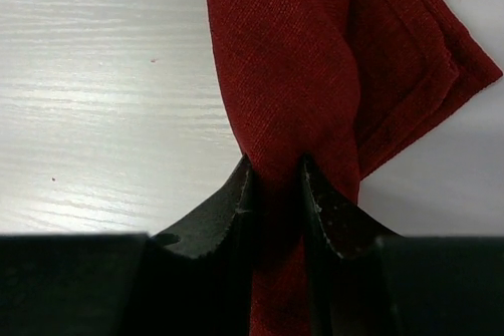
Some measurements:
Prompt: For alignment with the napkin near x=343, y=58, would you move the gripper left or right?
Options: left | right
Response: right

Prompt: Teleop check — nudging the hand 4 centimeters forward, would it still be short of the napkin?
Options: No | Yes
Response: No

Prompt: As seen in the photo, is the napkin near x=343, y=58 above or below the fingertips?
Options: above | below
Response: above

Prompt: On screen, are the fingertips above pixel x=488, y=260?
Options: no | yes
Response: yes

